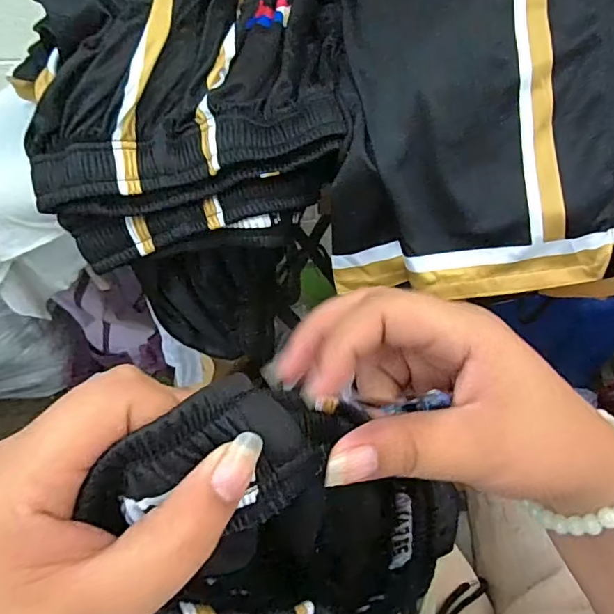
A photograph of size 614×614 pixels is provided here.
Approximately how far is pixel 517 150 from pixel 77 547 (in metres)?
0.37

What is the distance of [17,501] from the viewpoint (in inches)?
5.85

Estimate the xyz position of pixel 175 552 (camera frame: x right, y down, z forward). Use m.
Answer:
(-0.036, 0.067, 0.150)

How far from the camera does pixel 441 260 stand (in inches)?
15.54

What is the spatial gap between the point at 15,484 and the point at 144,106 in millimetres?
337

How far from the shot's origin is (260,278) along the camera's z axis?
50.4cm

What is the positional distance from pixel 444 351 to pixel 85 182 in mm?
334

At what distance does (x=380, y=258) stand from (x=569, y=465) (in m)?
0.25

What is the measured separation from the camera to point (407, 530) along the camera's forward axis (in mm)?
402

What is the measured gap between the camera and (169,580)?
151 millimetres

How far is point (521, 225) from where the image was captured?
0.38 metres

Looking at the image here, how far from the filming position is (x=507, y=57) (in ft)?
1.17

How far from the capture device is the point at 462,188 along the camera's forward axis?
1.240 ft

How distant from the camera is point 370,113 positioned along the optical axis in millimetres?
382

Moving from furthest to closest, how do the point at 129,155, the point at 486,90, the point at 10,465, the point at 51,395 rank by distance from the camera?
the point at 51,395 > the point at 129,155 > the point at 486,90 > the point at 10,465

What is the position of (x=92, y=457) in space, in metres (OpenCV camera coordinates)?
(-0.061, 0.042, 0.155)

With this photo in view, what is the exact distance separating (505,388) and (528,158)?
0.26m

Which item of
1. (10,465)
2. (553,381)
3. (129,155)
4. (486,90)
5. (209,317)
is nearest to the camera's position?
(10,465)

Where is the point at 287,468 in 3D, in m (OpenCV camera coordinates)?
(-0.006, 0.056, 0.183)

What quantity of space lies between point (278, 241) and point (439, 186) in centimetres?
15.3

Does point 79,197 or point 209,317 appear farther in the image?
point 209,317

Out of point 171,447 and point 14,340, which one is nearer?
point 171,447

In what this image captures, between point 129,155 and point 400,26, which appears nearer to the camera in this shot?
point 400,26
